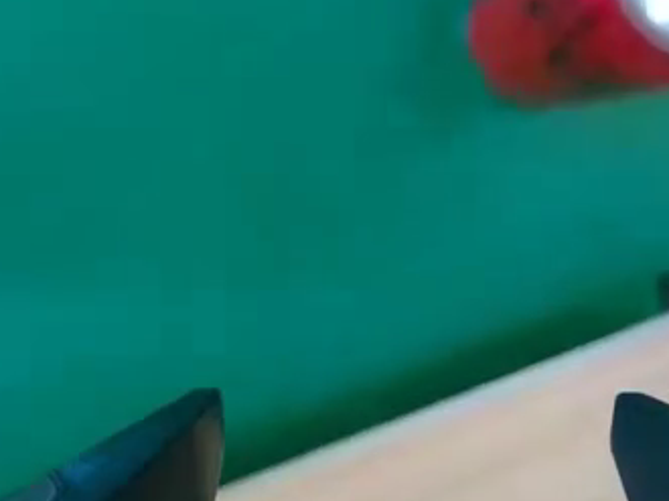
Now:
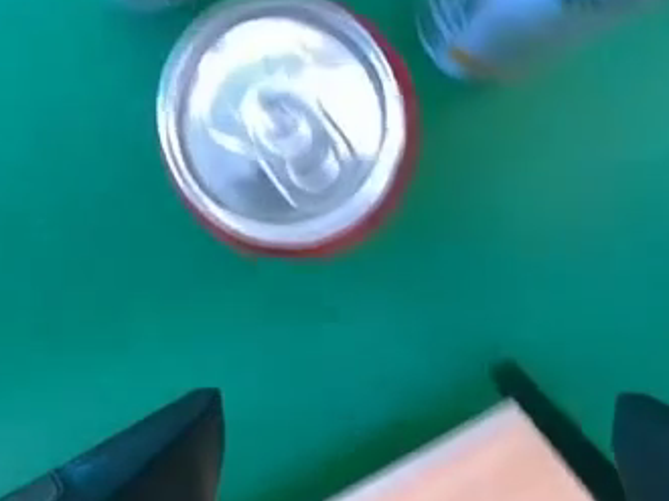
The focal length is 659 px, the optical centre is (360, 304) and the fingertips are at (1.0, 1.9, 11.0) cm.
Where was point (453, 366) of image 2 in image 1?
[619, 271]
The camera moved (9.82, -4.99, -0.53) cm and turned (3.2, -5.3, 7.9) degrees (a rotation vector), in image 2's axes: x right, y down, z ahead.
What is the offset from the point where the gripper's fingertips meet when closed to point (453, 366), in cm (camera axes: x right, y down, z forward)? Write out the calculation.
Same point in image 1: (619, 271)
Lens distortion: small
Without the rotation = (619, 271) rotated by (-3.2, 5.3, -7.9) degrees = (686, 266)
Shift in x = 686 - 453 = 233 px
Pixels from centre = 686 - 360 = 326 px
Depth = (focal length × move right - pixels from centre × move ahead) / shift = (659 × 9.82 - 326 × (-0.53)) / 233 = (6471.38 - (-172.78)) / 233 = 6644.16 / 233 = 28.5 cm
Right of the camera = (x - centre x) × depth / focal length = (453 - 360) × 28.5 / 659 = 4.0 cm
Down from the camera = (y - centre y) × depth / focal length = (366 - 304) × 28.5 / 659 = 2.7 cm
Offset = (right, down, depth) - fingertips = (4.0, 2.7, 28.5) - (1.0, 1.9, 11.0) = (3.0, 0.8, 17.5) cm
Between the fingers? no
